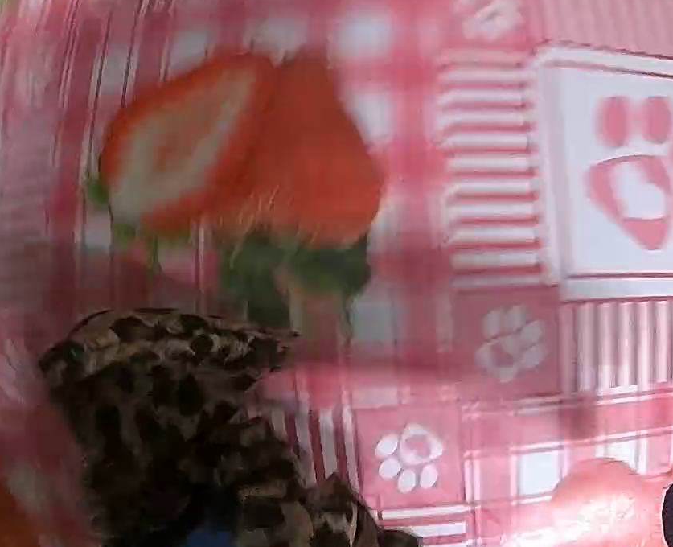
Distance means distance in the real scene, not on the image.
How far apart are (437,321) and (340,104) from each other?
64 millimetres

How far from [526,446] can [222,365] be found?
84 millimetres

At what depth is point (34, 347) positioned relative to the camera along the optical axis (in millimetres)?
135

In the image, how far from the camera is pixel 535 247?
0.410ft

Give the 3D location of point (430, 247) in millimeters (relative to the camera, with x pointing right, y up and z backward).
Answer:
(24, 7, -127)

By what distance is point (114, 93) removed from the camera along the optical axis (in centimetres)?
13.6

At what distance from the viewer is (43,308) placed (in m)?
0.135

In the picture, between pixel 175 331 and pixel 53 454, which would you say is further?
pixel 53 454

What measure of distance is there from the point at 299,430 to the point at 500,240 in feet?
0.241

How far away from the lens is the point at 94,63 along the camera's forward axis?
137 millimetres

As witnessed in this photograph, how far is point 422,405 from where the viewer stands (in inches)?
4.97

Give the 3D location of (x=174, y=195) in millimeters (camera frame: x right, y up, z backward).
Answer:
(-46, 22, -133)

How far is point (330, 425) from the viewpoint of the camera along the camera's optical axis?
12.8 centimetres

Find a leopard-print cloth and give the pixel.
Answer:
[224,470]

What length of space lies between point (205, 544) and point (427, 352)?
0.073 metres

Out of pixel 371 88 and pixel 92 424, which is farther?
pixel 371 88

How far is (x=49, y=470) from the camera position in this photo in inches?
5.28
